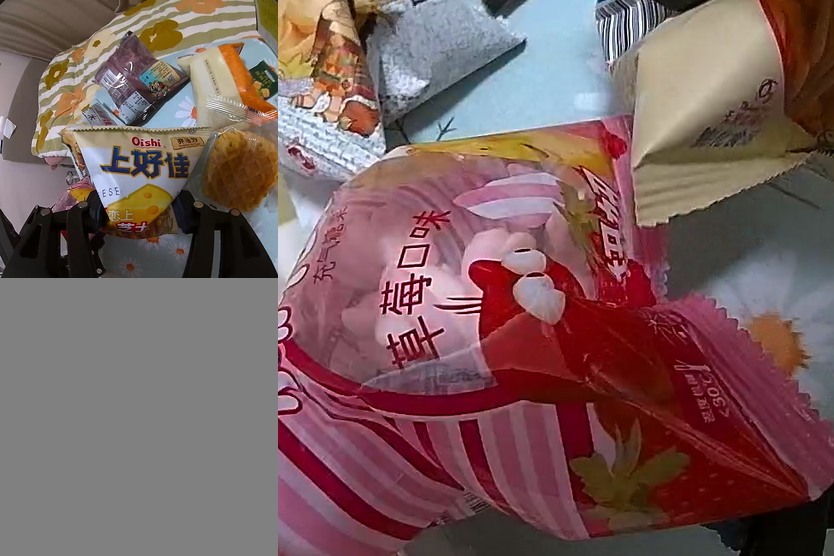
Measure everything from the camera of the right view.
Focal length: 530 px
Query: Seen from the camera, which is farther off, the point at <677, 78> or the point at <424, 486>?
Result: the point at <677, 78>
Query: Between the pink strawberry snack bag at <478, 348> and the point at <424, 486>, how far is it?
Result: 1.0 inches
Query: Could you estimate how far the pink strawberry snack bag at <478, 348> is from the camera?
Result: 2.6 inches
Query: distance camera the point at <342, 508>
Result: 2.7 inches
